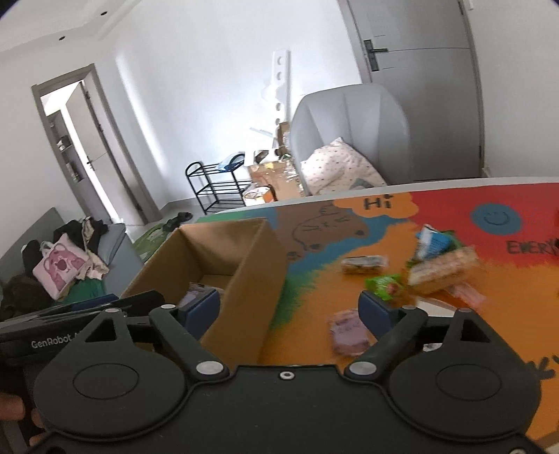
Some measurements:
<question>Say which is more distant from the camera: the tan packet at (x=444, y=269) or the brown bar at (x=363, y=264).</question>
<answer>The brown bar</answer>
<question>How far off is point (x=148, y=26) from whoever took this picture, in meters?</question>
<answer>1.603 meters</answer>
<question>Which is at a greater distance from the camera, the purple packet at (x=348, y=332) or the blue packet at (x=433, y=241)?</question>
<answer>The blue packet</answer>
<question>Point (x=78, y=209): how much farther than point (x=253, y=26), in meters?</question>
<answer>0.376 meters</answer>
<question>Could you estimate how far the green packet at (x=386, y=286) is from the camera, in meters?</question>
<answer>0.267 meters</answer>
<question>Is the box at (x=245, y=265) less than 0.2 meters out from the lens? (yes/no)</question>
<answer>No</answer>
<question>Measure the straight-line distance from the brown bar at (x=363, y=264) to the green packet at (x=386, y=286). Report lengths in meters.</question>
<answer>0.058 meters</answer>
